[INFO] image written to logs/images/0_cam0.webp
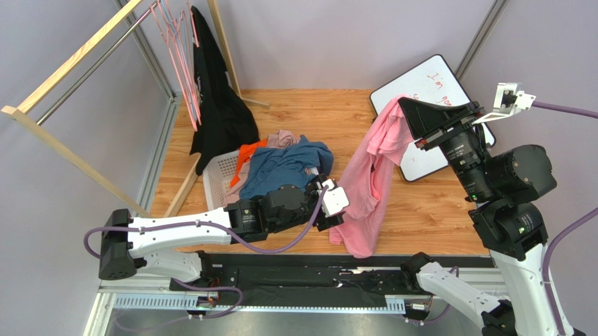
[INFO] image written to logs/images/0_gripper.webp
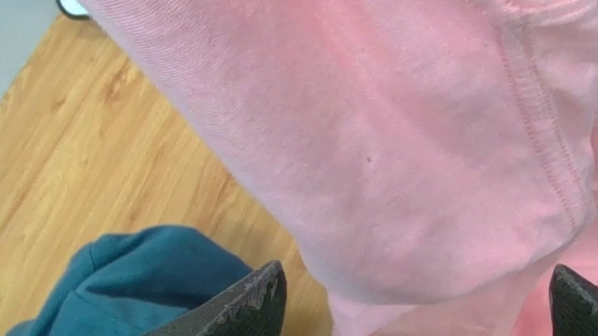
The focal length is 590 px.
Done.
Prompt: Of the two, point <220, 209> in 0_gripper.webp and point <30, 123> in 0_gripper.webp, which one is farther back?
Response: point <30, 123> in 0_gripper.webp

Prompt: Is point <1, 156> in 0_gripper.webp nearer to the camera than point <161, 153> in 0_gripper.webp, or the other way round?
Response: point <161, 153> in 0_gripper.webp

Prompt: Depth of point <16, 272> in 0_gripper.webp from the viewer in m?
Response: 0.589

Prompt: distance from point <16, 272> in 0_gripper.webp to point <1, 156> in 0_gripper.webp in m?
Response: 0.145

